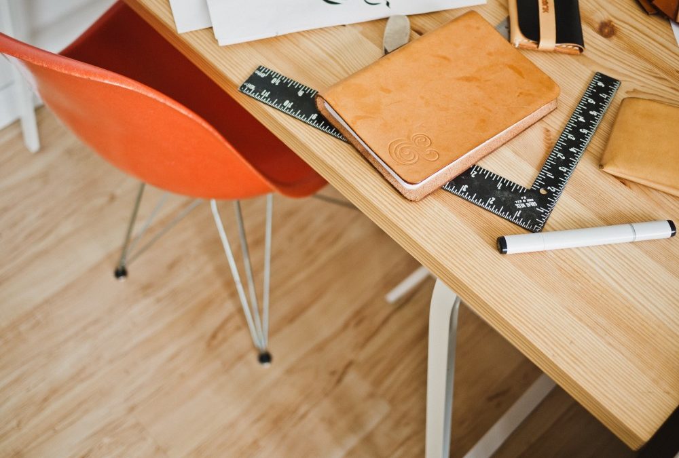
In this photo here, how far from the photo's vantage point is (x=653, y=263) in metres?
0.69

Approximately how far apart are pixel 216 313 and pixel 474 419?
66cm

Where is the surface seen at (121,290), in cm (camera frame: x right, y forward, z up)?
(-53, 140, -15)

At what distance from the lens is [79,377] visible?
1.29m

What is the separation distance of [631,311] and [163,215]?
119cm

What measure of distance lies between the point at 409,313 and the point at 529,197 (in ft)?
2.45

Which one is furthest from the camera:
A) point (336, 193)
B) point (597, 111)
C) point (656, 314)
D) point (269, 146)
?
point (336, 193)

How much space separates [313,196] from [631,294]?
0.98 metres

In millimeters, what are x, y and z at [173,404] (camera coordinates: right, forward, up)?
(-371, 1273, -392)

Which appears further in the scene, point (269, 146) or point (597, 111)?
point (269, 146)

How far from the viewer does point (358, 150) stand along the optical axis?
73 cm

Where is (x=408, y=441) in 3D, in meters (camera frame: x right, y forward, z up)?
(0.15, 1.26, -0.47)

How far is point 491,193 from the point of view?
720 millimetres

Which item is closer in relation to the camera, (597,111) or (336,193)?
(597,111)

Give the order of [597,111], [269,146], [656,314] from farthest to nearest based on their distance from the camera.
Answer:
[269,146] → [597,111] → [656,314]

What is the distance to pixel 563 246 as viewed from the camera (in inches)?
26.9

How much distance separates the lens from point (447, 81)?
0.75 metres

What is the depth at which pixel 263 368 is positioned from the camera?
133 cm

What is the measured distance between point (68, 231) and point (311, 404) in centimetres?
77

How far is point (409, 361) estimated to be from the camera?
1354 mm

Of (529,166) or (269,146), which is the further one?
(269,146)

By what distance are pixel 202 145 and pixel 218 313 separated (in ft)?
2.12

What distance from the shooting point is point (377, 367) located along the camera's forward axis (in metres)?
1.35
